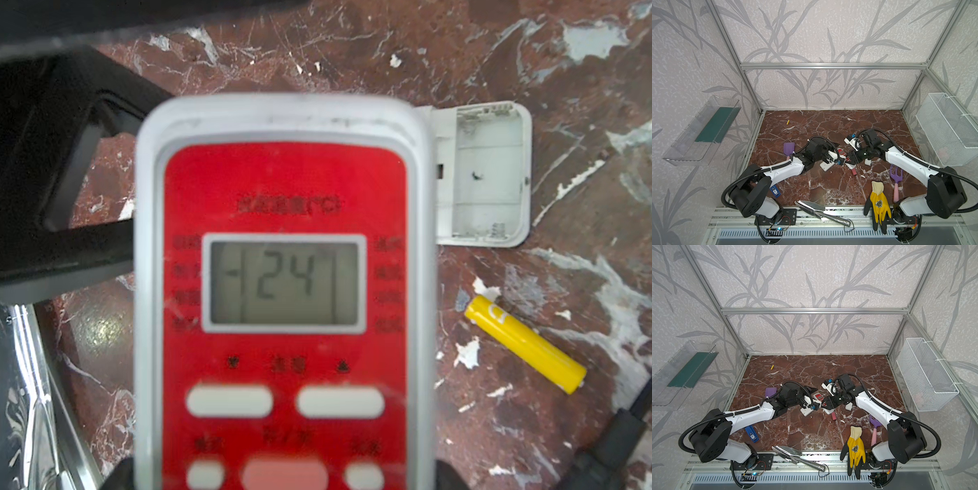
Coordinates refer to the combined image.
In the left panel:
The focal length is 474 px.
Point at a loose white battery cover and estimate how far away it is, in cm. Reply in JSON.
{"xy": [480, 176], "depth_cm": 19.0}
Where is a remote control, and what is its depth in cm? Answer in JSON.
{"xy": [281, 369], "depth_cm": 8.0}
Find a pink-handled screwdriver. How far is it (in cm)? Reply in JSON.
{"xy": [634, 417], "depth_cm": 15.4}
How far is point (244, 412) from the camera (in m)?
0.08
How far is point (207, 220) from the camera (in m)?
0.08
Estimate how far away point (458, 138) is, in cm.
19.3
